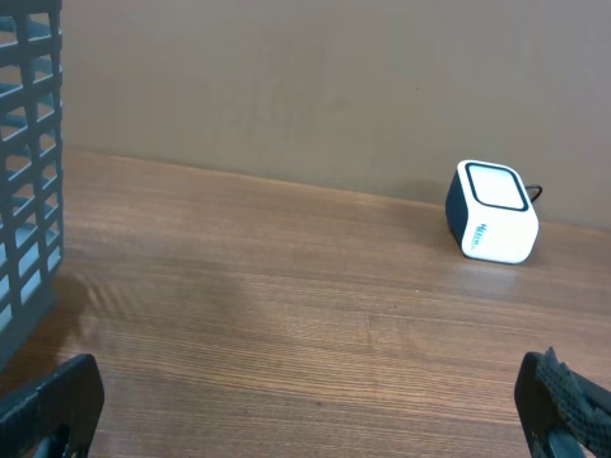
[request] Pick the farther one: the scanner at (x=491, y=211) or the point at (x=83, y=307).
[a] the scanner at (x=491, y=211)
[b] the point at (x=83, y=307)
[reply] a
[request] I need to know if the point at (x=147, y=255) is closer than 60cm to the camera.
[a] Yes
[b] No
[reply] a
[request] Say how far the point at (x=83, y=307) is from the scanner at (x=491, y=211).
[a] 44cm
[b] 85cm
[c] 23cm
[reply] a
